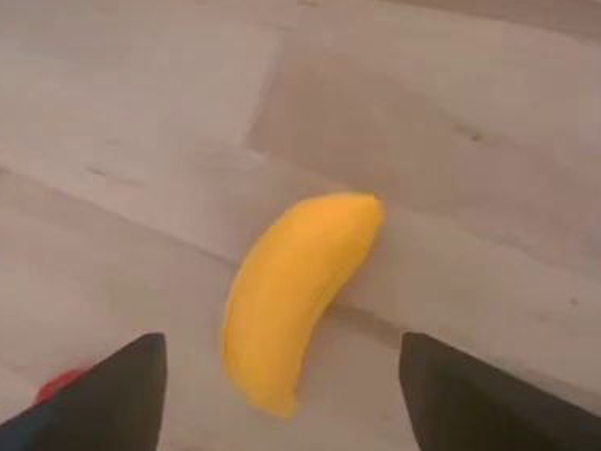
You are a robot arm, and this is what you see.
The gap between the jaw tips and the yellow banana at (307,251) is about 8.1 cm.
